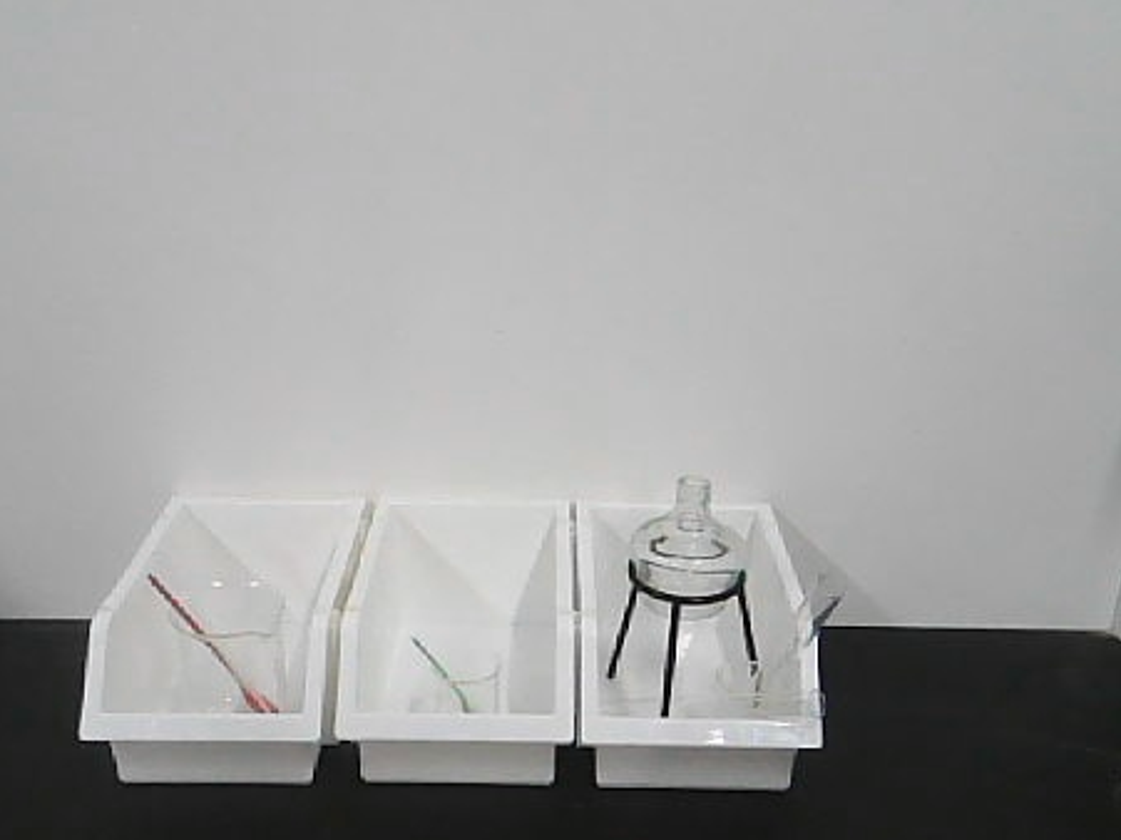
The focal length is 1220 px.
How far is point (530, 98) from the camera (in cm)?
84.7
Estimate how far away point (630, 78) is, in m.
0.839
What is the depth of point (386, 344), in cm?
92.2
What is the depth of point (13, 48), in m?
0.840
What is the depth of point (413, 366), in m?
0.927
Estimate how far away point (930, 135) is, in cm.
85.8
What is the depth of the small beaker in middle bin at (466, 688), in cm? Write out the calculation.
Edges: (428, 688), (505, 688)
Real span ≈ 5.8 cm
Span in the image = 505 − 428 = 77 px
Depth = focal length × real span / span in the image = 1220 × 5.8 / 77 = 91.9 cm
